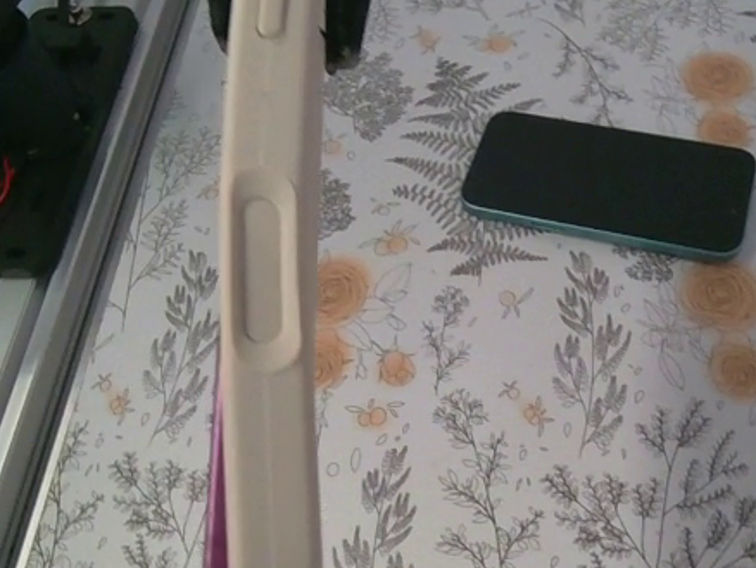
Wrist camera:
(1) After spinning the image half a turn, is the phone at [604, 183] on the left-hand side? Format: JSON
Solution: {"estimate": "yes"}
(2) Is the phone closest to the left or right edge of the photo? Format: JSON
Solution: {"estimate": "right"}
